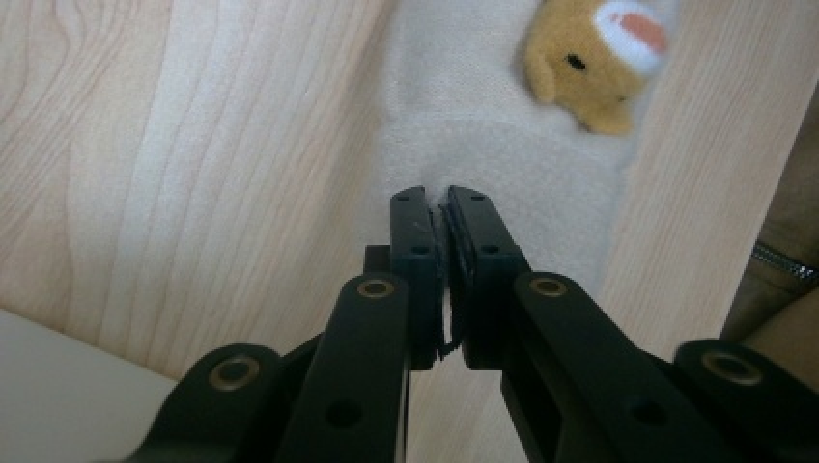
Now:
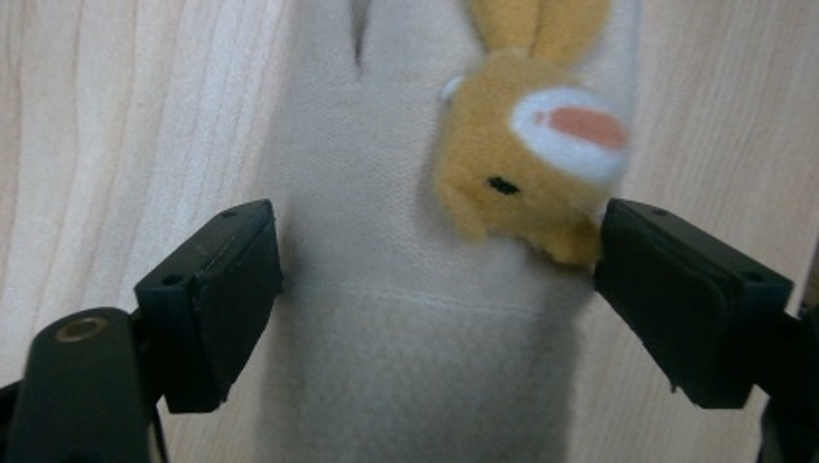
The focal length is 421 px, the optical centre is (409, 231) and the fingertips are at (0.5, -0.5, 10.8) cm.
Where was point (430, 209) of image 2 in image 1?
[520, 71]
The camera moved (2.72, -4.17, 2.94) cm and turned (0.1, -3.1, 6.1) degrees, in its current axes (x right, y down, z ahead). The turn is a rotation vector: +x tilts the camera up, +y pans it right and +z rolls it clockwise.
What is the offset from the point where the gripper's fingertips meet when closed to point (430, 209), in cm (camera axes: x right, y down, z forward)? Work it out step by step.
Match in image 1: (520, 71)
Lens distortion: small
With the camera's turn undone = (520, 71) rotated by (-0.1, 3.1, -6.1) degrees = (527, 57)
Parallax in y = 57 − 209 = -152 px
Pixels from centre = 57 − 231 = -174 px
Depth = (focal length × move down − pixels from centre × move ahead) / parallax = (421 × (-4.17) − (-174) × 2.94) / (-152) = (-1755.57 − (-511.56)) / (-152) = -1244.01 / (-152) = 8.2 cm
Right of the camera = (x − centre x) × depth / focal length = (430 − 409) × 8.2 / 421 = 0.4 cm
Down from the camera = (y − centre y) × depth / focal length = (209 − 231) × 8.2 / 421 = -0.4 cm
From the fingertips = (right, down, depth) − fingertips = (0.4, -0.4, 8.2) − (0.5, -0.5, 10.8) = (-0.1, 0.1, -2.6) cm
If I closed now, would that point be between the fingertips? yes
